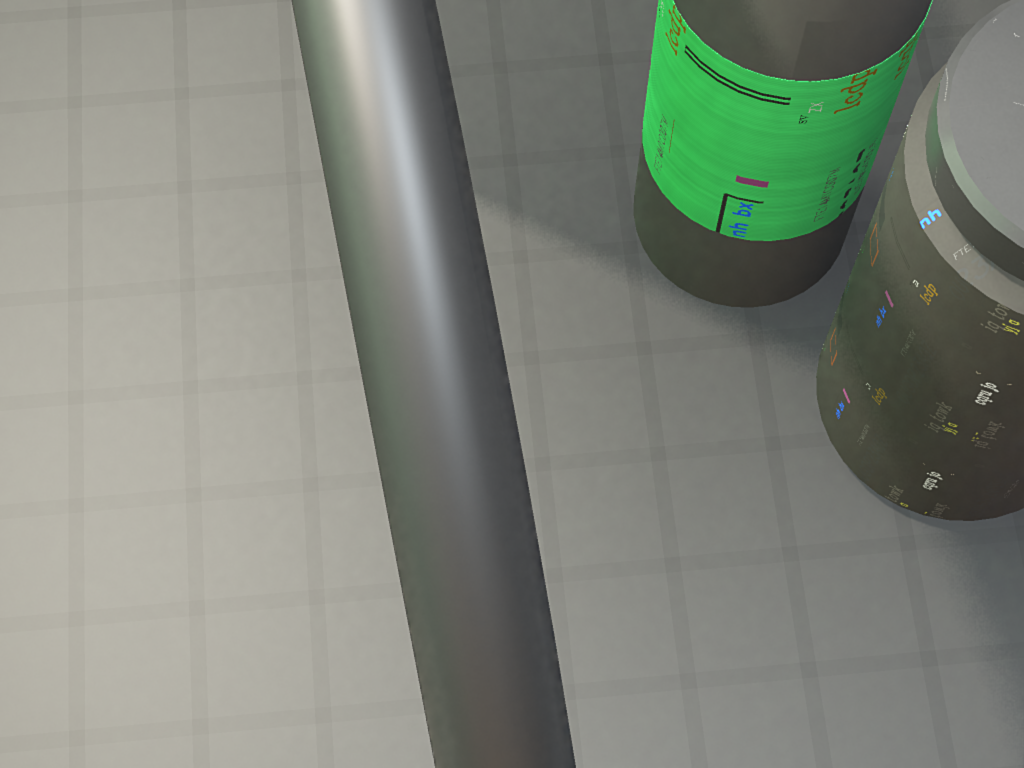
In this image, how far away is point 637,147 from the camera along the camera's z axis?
523 millimetres

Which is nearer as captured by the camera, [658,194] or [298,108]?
[658,194]

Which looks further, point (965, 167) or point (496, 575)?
point (965, 167)

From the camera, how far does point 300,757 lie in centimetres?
45.6

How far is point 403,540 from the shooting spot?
7.12 inches

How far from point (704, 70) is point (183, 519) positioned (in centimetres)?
18.0

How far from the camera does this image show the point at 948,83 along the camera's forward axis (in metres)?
0.363

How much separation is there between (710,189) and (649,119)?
2.5 centimetres

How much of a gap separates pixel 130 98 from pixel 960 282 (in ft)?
0.861

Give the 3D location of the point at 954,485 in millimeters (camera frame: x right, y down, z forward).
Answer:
(108, 25, 451)

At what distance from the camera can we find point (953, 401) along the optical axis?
1.349 feet

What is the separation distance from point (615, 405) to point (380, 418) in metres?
0.315

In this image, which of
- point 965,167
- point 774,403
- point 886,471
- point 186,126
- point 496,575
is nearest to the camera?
point 496,575

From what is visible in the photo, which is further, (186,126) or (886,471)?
(186,126)

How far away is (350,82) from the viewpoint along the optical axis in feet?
0.587

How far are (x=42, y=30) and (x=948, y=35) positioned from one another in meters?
0.264

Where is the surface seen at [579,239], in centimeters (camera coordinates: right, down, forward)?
(1.9, -4.0, 51.2)

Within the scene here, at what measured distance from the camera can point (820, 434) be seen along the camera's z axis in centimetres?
48.9

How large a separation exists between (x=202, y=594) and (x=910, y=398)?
0.606ft

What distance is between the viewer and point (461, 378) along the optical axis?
17.7 centimetres

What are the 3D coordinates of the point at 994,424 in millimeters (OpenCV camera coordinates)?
(108, 9, 414)

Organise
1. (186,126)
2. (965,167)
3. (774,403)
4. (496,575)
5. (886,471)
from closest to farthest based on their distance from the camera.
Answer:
(496,575) < (965,167) < (886,471) < (774,403) < (186,126)

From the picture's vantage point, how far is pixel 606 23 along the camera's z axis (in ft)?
1.768
